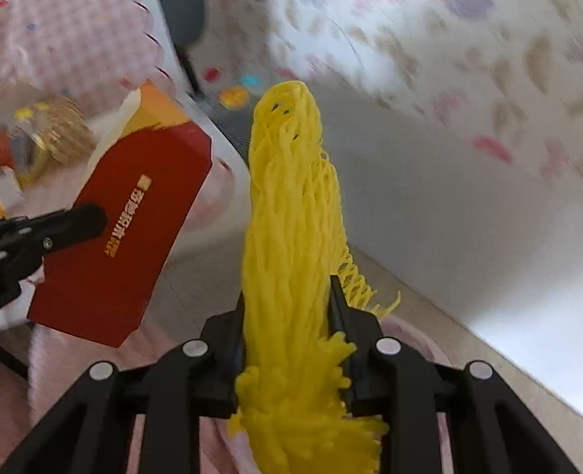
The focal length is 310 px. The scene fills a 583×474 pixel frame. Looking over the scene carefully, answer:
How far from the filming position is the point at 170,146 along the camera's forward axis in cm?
17.3

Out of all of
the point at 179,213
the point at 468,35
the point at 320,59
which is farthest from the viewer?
the point at 320,59

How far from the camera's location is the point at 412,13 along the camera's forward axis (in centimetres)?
35.4

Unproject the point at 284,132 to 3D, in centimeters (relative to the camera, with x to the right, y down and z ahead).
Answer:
(-0.2, -3.8, 11.0)

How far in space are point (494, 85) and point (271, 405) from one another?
0.460 m

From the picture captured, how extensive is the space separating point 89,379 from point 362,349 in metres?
0.073

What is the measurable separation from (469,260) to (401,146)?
10.13 inches

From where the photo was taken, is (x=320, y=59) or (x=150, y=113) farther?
(x=320, y=59)

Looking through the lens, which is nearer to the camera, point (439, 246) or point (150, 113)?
point (150, 113)

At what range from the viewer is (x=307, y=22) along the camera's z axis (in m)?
0.522

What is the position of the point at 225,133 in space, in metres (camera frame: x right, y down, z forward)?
(-0.077, -0.120, 0.343)

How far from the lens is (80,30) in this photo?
0.356 meters

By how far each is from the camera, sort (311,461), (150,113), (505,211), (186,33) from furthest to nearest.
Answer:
(186,33) > (505,211) > (150,113) > (311,461)

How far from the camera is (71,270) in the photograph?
0.466ft

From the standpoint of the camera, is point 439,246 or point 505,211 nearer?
point 505,211

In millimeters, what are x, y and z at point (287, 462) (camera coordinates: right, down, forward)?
(-1, 61, 68)

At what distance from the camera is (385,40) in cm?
42.3

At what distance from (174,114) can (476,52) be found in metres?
0.404

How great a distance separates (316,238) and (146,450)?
7.8 cm

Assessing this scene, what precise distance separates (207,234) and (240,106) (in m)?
0.190

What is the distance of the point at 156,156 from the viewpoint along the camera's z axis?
16.7cm

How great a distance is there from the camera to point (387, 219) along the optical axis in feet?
2.197

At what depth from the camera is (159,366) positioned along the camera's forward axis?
0.070 meters
